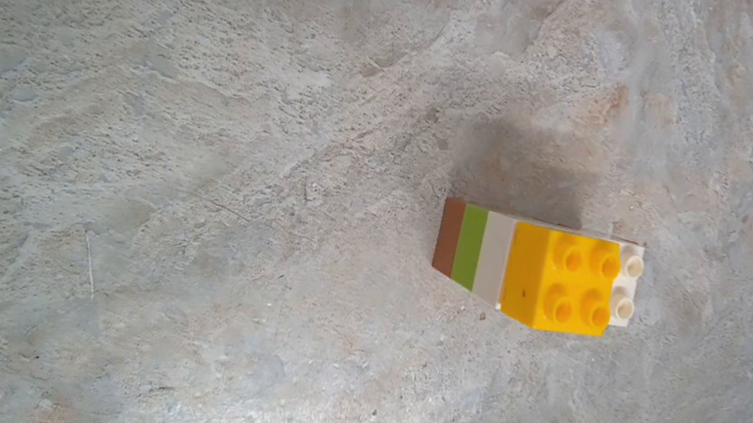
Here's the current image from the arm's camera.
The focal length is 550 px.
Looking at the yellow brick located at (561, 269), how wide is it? 3.7 cm.
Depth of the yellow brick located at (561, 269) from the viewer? 17.9 cm.
